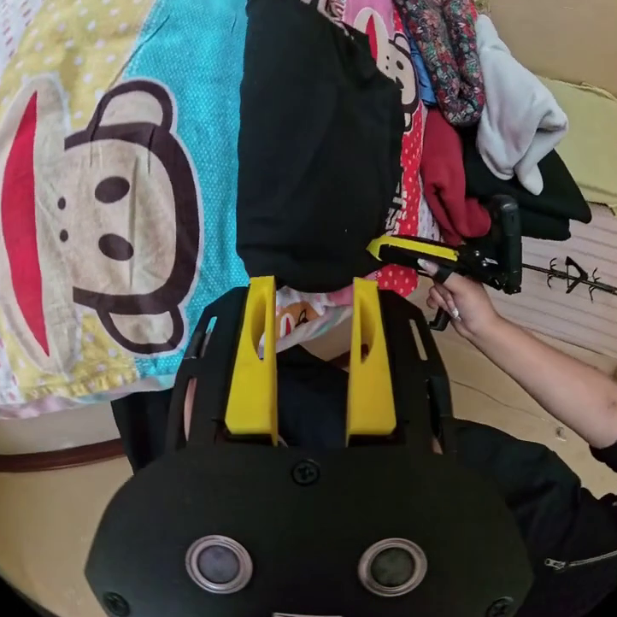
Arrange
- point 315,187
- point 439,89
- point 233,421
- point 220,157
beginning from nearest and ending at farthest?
point 233,421
point 220,157
point 315,187
point 439,89

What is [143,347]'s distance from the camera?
15.5cm

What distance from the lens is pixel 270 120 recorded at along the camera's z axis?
5.77 inches

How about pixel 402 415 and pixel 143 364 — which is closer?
pixel 402 415

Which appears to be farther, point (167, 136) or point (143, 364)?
point (143, 364)

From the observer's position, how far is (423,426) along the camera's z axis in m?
0.06

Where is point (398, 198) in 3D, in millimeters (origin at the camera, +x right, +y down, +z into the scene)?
(130, -156, 309)

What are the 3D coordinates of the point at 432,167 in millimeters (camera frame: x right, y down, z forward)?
(200, -223, 312)

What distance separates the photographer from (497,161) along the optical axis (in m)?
0.29

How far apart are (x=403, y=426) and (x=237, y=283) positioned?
0.531 ft

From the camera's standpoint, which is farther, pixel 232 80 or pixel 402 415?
pixel 232 80

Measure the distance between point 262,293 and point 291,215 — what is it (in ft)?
0.34

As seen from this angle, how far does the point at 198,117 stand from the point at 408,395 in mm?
203

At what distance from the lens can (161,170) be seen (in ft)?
0.41

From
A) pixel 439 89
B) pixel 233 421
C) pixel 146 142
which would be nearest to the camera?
pixel 233 421

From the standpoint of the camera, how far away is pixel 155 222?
0.14m

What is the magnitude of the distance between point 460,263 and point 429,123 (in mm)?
303

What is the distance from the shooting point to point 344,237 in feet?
0.75

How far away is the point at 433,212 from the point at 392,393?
0.42m

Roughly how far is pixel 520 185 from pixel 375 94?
1.109 ft

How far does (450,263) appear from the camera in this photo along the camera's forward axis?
230mm

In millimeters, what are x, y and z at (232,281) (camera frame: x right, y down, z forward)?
(-61, -21, 187)

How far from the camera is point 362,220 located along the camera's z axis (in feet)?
0.77
